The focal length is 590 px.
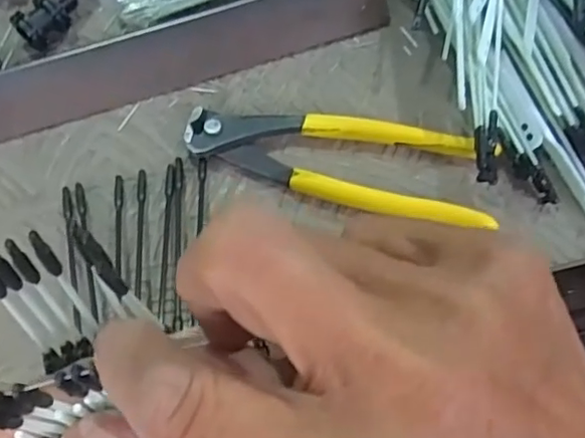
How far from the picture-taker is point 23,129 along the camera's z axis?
1.072 feet

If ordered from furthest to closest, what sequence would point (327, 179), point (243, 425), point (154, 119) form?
point (154, 119) > point (327, 179) > point (243, 425)

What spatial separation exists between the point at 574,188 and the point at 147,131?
23.1 cm

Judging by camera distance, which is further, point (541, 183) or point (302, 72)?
point (302, 72)

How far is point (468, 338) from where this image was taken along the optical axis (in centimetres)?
10.3

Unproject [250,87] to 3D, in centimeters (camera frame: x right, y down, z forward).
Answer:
(-2.4, -7.6, 33.7)

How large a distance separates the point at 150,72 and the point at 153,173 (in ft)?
0.197

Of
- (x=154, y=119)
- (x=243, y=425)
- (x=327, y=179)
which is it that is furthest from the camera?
(x=154, y=119)

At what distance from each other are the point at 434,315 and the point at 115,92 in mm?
274

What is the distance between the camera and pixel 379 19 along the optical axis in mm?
350

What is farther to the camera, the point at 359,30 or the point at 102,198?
the point at 359,30

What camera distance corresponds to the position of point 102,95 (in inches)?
13.08

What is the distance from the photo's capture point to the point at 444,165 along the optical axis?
316 mm

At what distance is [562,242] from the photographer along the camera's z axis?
29.7cm

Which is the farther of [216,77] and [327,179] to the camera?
[216,77]

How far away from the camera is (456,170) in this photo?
314 millimetres

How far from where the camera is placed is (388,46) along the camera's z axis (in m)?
0.346

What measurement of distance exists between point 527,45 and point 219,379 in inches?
10.78

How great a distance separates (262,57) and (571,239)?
19.6 centimetres

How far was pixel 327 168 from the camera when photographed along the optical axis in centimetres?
31.5

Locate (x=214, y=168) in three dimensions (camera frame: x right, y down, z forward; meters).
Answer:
(-0.042, -0.027, 0.314)

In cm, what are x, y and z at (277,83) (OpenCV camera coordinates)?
(-0.8, -7.8, 33.8)

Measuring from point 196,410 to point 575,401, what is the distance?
0.077m
